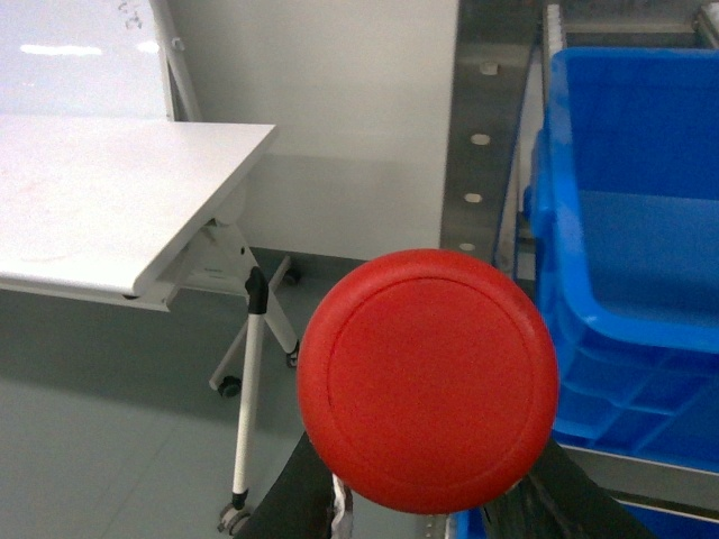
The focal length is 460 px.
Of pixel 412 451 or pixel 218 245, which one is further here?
pixel 218 245

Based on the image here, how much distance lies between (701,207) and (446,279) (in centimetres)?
57.5

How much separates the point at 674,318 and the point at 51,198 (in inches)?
34.83

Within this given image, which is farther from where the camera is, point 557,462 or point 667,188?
point 667,188

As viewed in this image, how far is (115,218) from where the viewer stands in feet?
2.25

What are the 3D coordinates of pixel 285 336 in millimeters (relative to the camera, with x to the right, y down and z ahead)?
(-228, 148, 1240)

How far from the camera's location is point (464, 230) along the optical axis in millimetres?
393

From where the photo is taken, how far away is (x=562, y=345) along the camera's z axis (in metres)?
0.27

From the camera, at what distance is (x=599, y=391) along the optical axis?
275mm

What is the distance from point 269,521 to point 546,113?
0.40m

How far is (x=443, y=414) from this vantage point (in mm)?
63

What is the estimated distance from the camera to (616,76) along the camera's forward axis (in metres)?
0.43

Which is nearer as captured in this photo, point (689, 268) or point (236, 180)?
point (689, 268)

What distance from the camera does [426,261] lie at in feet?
0.21

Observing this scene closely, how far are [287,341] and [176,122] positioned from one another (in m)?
0.62

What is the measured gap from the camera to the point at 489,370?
6.2 centimetres

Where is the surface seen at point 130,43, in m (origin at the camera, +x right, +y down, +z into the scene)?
(-0.479, -0.483, 0.903)
